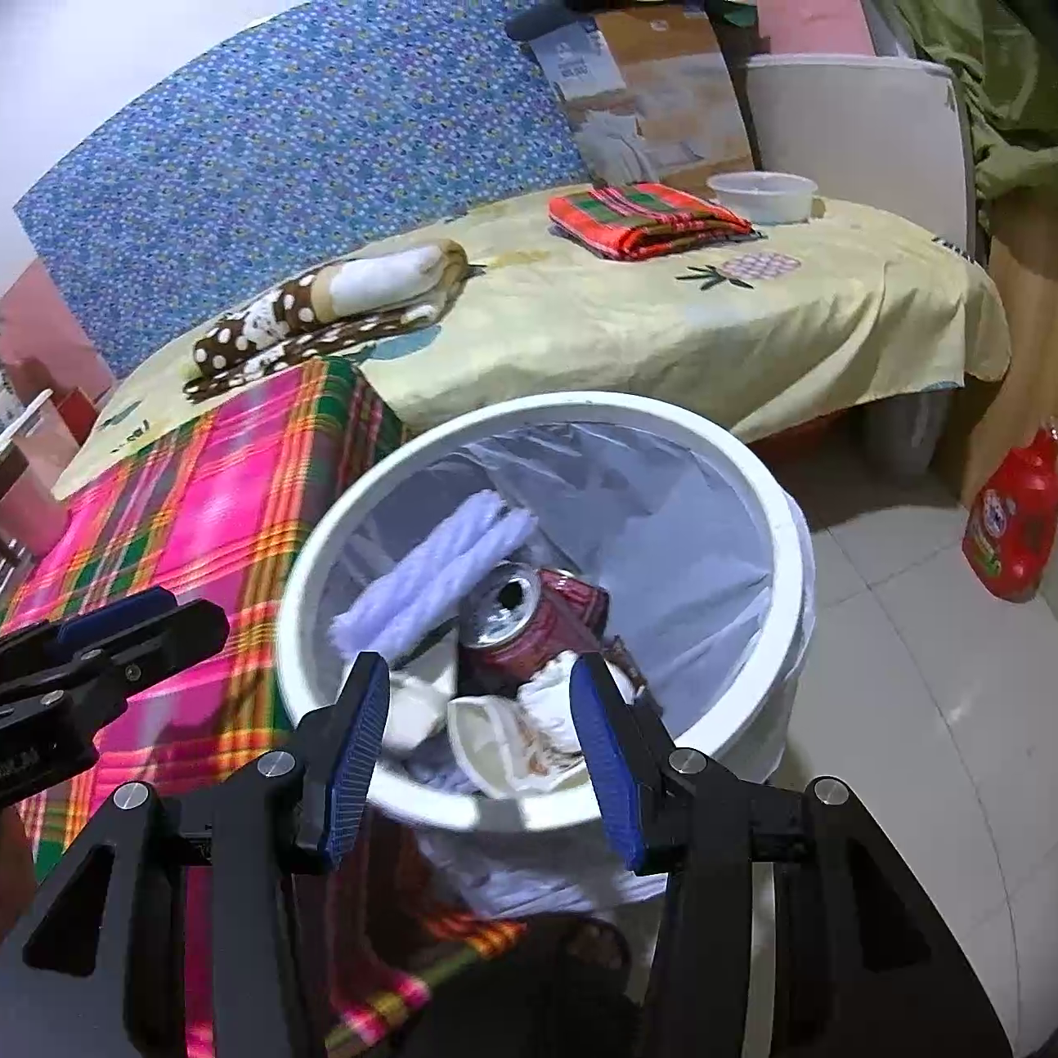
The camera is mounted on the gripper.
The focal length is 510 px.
[request] Is a small leftward camera yaw a good way to centre the bin near (785, 524)?
[reply] No.
[request] If you guide a person facing the camera toward the bin near (785, 524) by clock directions, with 12 straight ahead, is it closer to 9 o'clock or 3 o'clock?
[reply] 9 o'clock.
